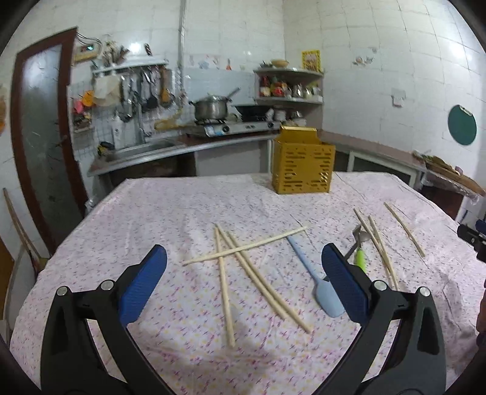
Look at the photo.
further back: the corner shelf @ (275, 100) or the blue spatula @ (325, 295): The corner shelf.
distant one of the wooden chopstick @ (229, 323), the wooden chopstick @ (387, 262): The wooden chopstick @ (387, 262).
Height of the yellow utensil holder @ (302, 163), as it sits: 14.3 cm.
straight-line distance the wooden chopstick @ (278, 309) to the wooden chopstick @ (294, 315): 2.1 cm.
